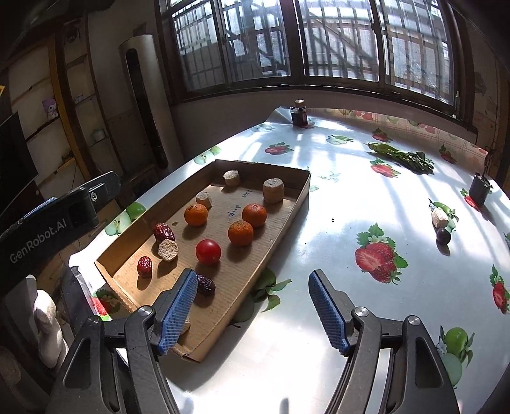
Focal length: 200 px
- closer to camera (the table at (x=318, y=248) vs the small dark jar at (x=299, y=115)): table
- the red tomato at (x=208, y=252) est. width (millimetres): 30
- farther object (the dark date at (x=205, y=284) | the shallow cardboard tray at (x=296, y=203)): shallow cardboard tray
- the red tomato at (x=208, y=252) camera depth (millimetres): 213
